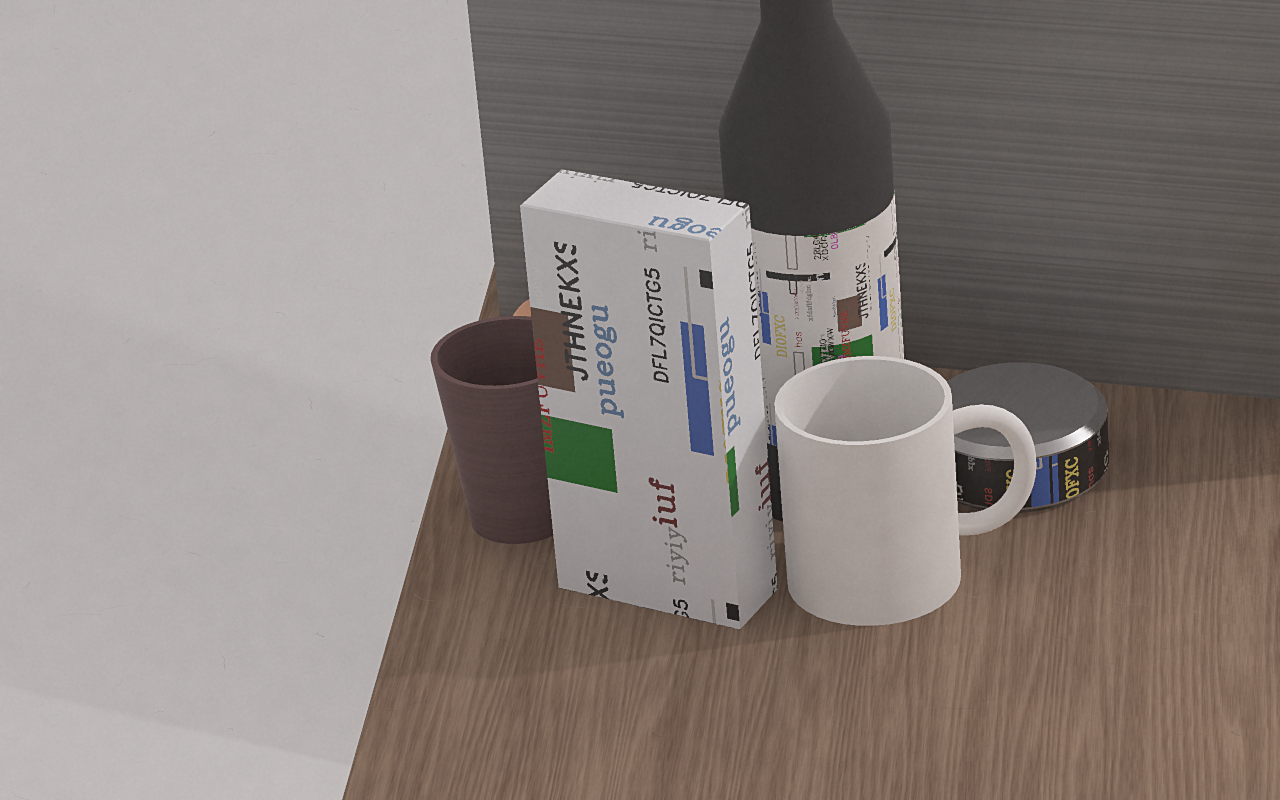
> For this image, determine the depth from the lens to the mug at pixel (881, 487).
That's 2.07 m.
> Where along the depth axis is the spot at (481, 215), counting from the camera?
It's about 4.08 m away.
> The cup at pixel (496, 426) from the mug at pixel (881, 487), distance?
About 0.19 m, straight-line.
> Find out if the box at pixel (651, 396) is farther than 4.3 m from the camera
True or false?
false
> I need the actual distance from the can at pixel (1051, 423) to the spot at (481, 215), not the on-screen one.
I'd say 1.94 m.
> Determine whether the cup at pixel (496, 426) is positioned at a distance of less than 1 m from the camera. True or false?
false
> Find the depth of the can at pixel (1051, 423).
Maybe 2.17 m.
